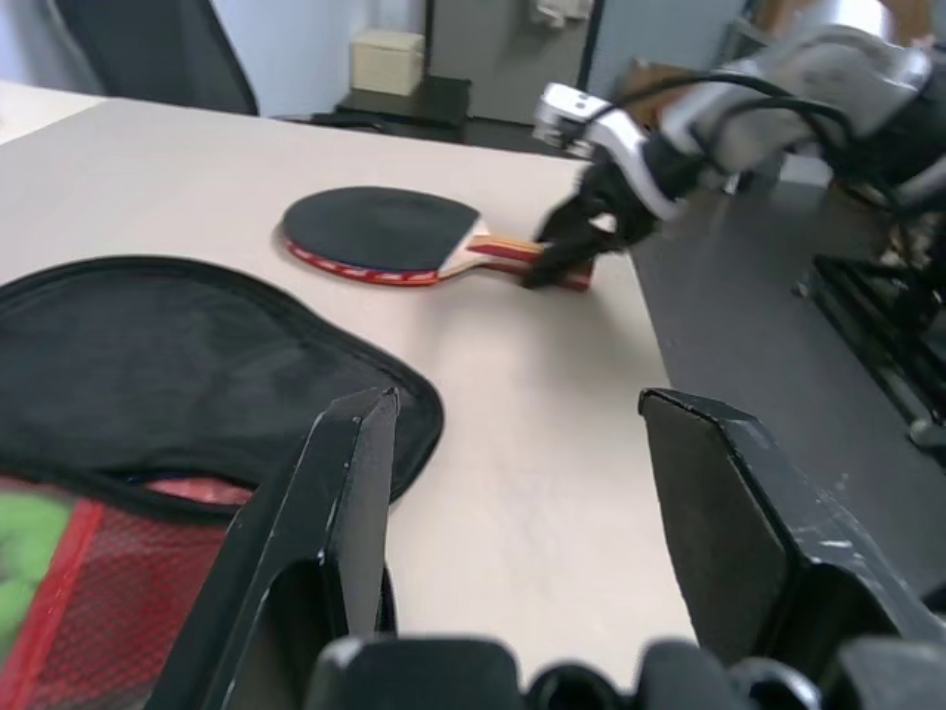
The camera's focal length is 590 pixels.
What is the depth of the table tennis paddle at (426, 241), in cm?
47.0
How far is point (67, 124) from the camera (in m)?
0.61
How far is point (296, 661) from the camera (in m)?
0.06
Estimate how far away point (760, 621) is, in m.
0.07
